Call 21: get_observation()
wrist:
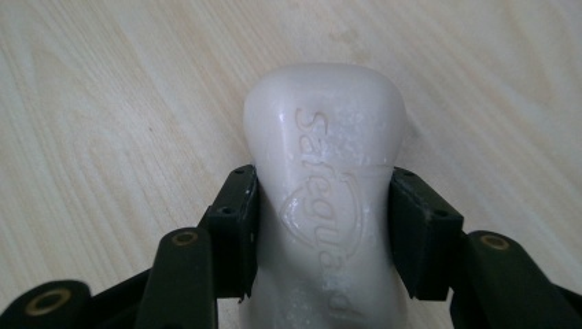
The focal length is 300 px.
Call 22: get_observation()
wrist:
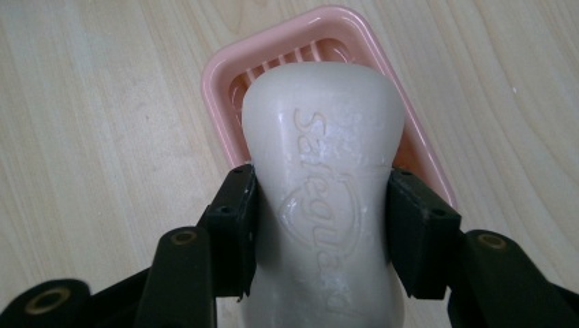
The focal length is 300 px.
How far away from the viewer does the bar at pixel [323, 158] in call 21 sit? ~7.4 centimetres.
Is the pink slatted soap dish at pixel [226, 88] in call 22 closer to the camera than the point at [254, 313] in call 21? No.
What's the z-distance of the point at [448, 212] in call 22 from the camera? ~6.6 centimetres.
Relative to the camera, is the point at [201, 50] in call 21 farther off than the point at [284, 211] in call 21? Yes.
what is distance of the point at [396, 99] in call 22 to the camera ~8.2 centimetres.
